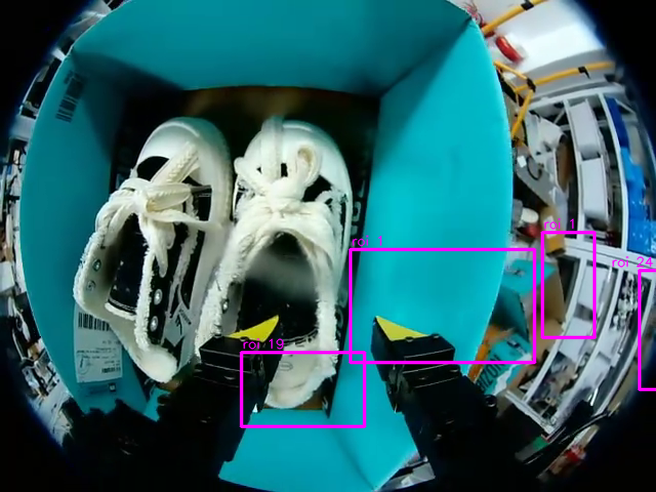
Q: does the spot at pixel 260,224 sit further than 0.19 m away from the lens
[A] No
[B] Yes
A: [A] No
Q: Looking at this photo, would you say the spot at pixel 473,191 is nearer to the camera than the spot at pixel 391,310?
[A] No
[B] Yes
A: [B] Yes
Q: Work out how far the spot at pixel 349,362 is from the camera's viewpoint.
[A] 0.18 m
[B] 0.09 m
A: [A] 0.18 m
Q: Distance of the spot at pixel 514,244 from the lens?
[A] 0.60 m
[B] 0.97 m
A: [B] 0.97 m
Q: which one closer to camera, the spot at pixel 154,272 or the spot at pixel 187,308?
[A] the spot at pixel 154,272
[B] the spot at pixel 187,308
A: [A] the spot at pixel 154,272
